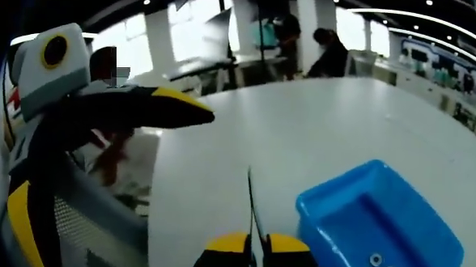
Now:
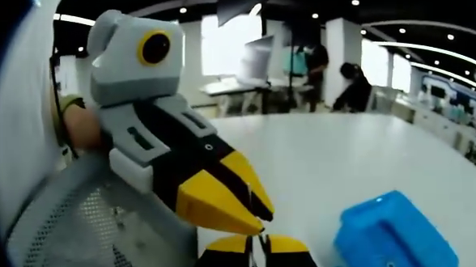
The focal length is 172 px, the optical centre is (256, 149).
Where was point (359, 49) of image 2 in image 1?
[333, 17]
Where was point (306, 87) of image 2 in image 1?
[279, 59]
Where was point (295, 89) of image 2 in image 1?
[269, 62]
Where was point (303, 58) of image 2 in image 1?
[272, 30]
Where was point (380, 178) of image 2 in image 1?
[360, 145]
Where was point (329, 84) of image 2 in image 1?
[304, 54]
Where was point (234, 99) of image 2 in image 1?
[205, 80]
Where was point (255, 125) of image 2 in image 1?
[221, 102]
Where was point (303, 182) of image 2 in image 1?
[265, 159]
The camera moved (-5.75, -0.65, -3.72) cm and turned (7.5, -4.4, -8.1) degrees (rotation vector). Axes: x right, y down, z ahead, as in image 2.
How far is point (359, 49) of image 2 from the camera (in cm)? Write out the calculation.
Same point in image 1: (333, 17)
Lens distortion: too large to triangulate
Depth ≈ 282.2 cm
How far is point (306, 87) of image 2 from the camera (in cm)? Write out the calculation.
Same point in image 1: (279, 59)
Lens distortion: too large to triangulate
Depth ≈ 206.1 cm
